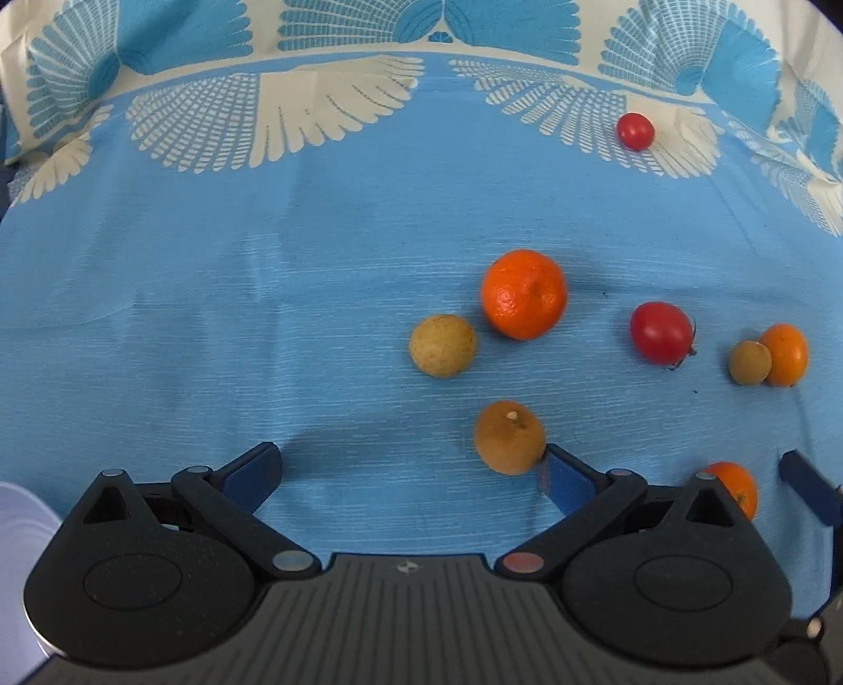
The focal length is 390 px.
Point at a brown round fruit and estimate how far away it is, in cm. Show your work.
Pixel: (509, 438)
Edges: (483, 462), (533, 414)
Size in the image = √((533 − 483)² + (462 − 414)²) = 69 px
Physical size ≈ 2.5 cm
Distance = focal length × physical size ÷ size in the image = 390 × 2.5 ÷ 69 = 14.1 cm
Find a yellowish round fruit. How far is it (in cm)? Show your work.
Pixel: (443, 345)
Edges: (408, 346), (476, 346)
Size in the image = 476 − 408 = 68 px
Physical size ≈ 2.7 cm
Distance = focal length × physical size ÷ size in the image = 390 × 2.7 ÷ 68 = 15.5 cm
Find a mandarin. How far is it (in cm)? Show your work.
Pixel: (525, 294)
Edges: (485, 275), (562, 314)
Size in the image = √((562 − 485)² + (314 − 275)²) = 86 px
Physical size ≈ 3.6 cm
Distance = focal length × physical size ÷ size in the image = 390 × 3.6 ÷ 86 = 16.3 cm
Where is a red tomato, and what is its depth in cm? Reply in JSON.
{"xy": [662, 332], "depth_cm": 15.3}
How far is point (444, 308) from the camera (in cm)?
17.5
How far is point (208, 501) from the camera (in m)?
0.08
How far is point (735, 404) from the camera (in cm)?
15.3
